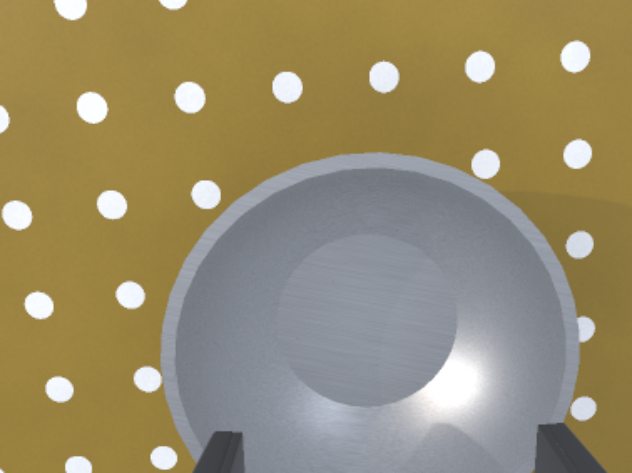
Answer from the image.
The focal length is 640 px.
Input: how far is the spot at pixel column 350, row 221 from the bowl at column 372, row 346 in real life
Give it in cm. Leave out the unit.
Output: 3
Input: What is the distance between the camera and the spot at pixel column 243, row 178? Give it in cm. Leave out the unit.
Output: 16
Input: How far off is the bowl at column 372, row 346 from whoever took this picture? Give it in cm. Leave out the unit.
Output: 17
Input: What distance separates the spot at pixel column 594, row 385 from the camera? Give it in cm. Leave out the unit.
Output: 17
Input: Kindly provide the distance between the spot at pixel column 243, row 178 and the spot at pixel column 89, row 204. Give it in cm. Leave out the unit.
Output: 4
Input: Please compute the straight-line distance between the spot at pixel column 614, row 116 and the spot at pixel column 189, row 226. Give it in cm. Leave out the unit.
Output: 11
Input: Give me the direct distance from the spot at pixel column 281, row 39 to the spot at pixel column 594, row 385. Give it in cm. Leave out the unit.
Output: 12
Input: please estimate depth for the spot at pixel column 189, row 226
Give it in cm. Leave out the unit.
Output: 17
